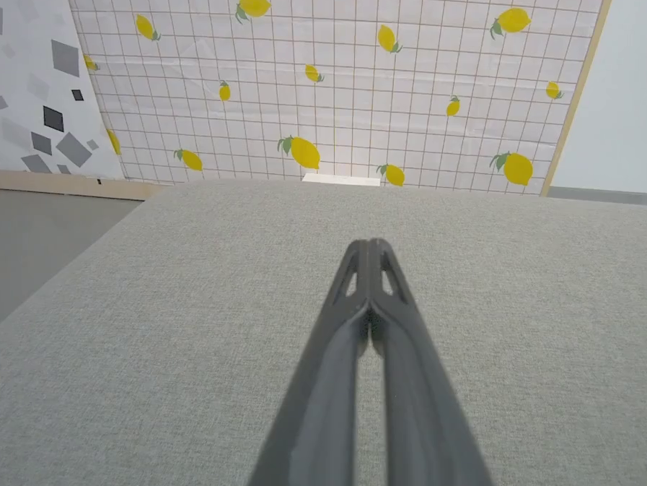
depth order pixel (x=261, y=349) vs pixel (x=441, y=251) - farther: Pixel (x=441, y=251)
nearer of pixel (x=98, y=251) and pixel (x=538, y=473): Pixel (x=538, y=473)
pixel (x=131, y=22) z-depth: 33.2 inches
